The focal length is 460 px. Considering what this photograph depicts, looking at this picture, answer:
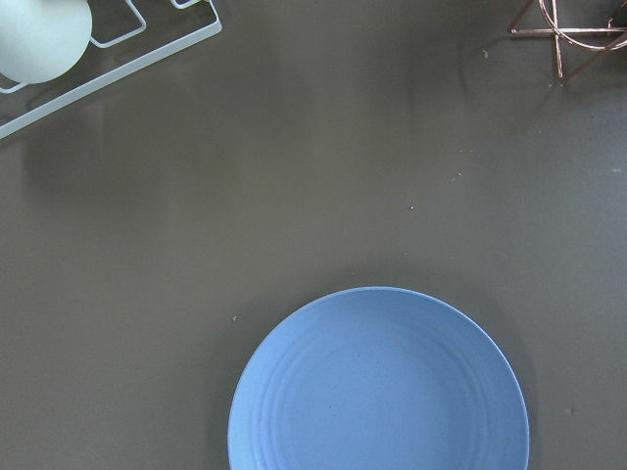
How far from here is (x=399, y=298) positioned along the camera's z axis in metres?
0.353

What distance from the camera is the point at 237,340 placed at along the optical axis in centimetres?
37.2

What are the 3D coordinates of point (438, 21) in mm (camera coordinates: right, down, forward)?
(106, -185, 389)

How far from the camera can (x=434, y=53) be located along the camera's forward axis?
387 mm

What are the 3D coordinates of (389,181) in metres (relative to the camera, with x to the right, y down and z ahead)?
(0.063, -0.047, 0.379)

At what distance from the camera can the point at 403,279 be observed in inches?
14.81

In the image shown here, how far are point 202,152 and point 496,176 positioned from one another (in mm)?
246

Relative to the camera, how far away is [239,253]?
1.230 ft

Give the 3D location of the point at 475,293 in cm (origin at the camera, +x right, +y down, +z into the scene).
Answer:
(13.3, 4.6, 37.5)

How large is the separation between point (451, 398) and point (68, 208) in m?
0.350

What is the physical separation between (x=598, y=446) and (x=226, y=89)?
1.388 ft

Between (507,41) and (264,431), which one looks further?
(507,41)

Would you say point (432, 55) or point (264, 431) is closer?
point (264, 431)

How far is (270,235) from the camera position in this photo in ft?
1.234

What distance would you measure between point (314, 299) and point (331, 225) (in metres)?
0.062

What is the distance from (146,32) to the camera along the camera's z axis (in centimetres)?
38.5

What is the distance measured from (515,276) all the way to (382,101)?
0.183m

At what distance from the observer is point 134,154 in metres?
0.379

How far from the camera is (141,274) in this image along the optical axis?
0.373m

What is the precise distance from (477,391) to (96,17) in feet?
1.450
